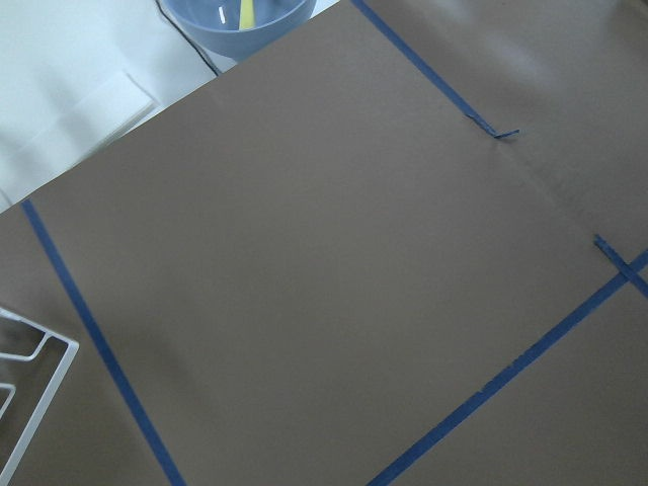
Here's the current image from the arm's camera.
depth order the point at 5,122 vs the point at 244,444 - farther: The point at 5,122.
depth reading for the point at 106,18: 24.2 inches.
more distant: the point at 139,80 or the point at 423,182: The point at 139,80.
